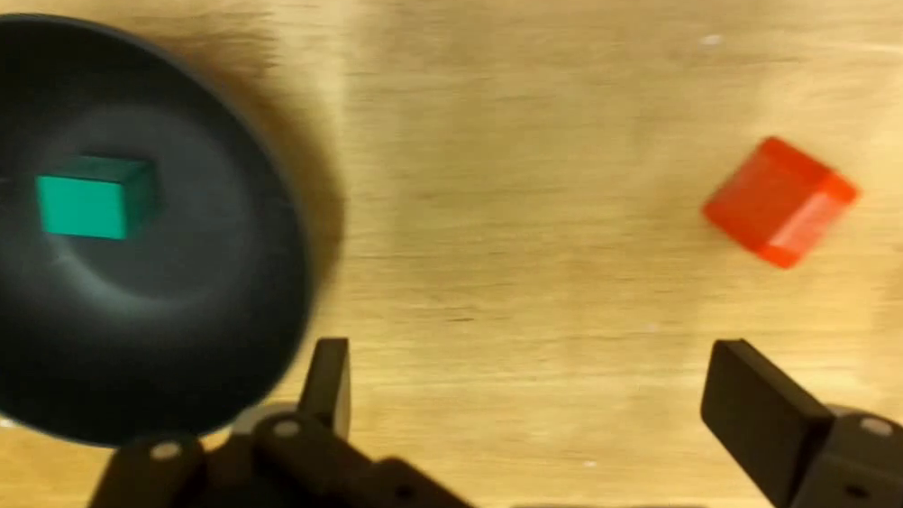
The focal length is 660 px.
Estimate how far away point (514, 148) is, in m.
0.283
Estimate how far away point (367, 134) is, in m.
0.282
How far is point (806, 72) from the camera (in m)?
0.264
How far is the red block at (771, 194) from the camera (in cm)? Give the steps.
True size ≈ 4.3 cm
Opposite edges: (740, 167), (820, 237)
Size in pixels = √((820 - 740)² + (237 - 167)²) = 106 px
Depth = focal length · true size / size in pixels = 660 · 4.3 / 106 = 26.8 cm
